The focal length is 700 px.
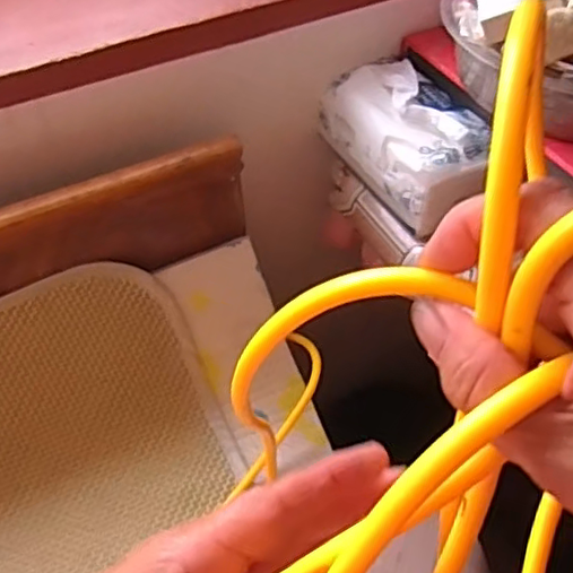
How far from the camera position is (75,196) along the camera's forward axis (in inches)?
21.92

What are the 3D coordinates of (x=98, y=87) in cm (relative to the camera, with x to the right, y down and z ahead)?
(-16.2, -17.2, 58.9)

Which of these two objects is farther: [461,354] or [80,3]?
[80,3]

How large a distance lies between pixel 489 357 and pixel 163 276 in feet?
1.59

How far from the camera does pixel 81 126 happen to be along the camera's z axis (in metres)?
0.61

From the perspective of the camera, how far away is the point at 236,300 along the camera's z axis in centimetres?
66.8

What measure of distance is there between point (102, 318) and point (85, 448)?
0.405 feet

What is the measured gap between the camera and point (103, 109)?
61.1 centimetres

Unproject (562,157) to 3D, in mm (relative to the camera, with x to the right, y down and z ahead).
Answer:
(211, -99, 548)

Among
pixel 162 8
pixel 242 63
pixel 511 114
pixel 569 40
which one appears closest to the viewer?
pixel 511 114

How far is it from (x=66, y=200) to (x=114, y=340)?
15.0 centimetres

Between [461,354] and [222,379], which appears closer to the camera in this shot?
[461,354]

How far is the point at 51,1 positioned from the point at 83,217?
0.639ft

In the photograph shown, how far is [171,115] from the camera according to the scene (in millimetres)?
655

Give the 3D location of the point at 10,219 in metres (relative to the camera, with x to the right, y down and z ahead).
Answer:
(-0.219, -0.053, 0.543)

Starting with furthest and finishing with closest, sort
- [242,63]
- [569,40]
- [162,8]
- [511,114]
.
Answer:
[242,63]
[162,8]
[569,40]
[511,114]

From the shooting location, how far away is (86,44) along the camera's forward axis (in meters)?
0.55

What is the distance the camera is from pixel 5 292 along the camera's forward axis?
58.4 cm

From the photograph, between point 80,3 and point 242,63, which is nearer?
point 80,3

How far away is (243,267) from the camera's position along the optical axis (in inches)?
25.99

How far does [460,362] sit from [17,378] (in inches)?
20.33

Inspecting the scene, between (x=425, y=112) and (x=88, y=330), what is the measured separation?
352 millimetres

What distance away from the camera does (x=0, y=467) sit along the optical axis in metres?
0.63
